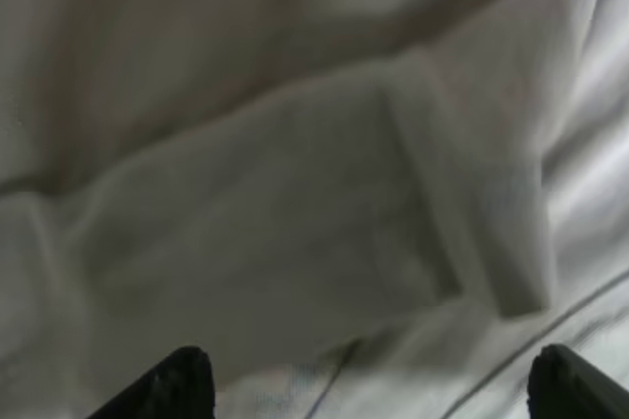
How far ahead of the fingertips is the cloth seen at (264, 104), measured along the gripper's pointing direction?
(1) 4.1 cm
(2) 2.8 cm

1

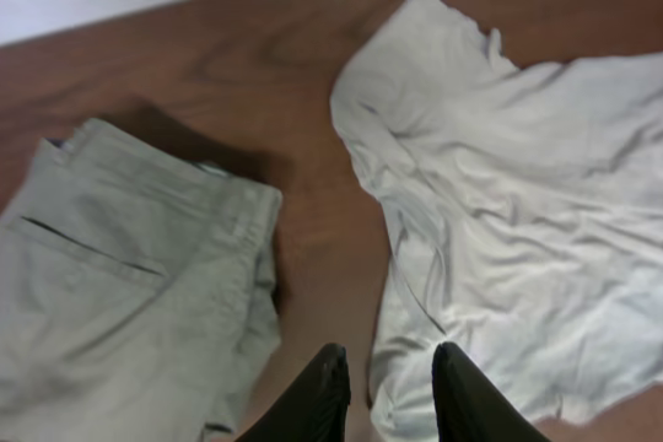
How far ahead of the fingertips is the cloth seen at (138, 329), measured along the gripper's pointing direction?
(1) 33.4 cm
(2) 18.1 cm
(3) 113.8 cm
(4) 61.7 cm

2

